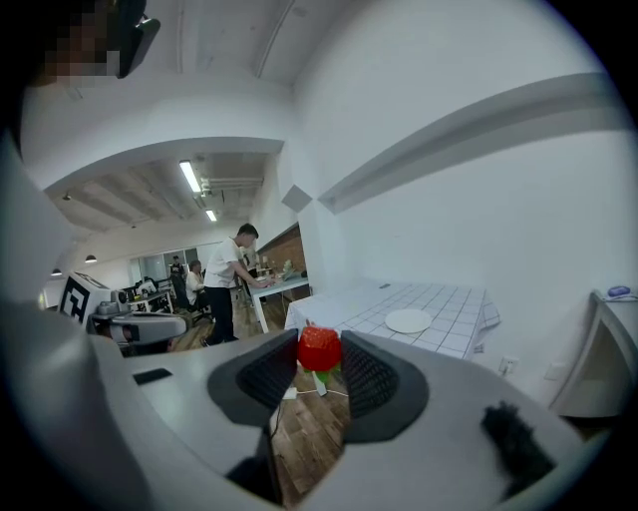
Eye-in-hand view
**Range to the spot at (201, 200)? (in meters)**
3.11 m

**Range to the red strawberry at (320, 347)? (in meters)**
0.10 m

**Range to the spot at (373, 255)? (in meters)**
1.02 m

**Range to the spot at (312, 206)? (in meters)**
1.26 m

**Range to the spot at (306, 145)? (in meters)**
1.23 m

